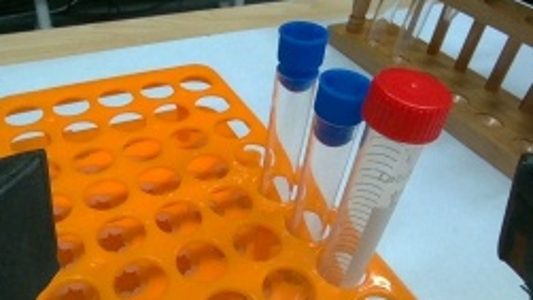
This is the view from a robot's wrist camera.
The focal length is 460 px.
the red screw cap camera distance = 0.112 m
width of the red screw cap in scene = 0.019 m
3D dist the red screw cap at <406, 105> to the wooden rack at <497, 124> = 0.245 m
